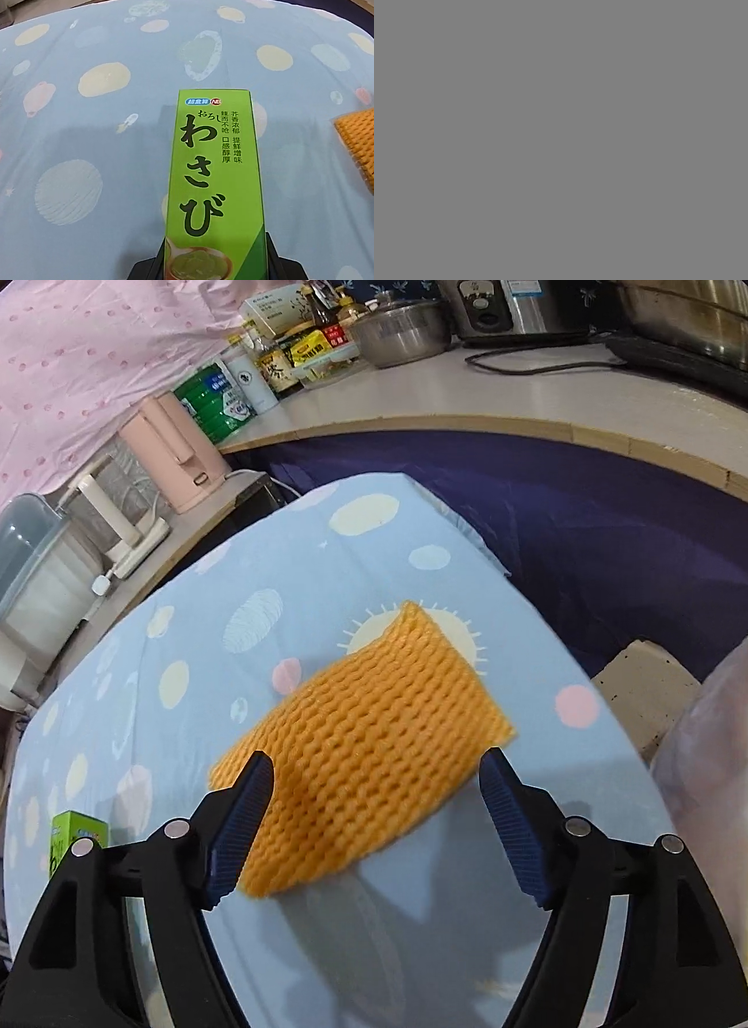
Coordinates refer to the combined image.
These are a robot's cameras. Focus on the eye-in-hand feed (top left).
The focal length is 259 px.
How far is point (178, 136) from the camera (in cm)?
11.8
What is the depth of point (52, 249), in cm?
12.5
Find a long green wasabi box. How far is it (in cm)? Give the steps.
Location: (215, 218)
Endpoints: (164, 257), (266, 257)
Apparent size = 266 - 164 = 102 px
True size ~ 3.8 cm
Depth = focal length * true size / apparent size = 259 * 3.8 / 102 = 9.6 cm
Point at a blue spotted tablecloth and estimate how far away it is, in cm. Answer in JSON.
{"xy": [68, 134], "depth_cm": 16.6}
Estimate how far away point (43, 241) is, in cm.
12.7
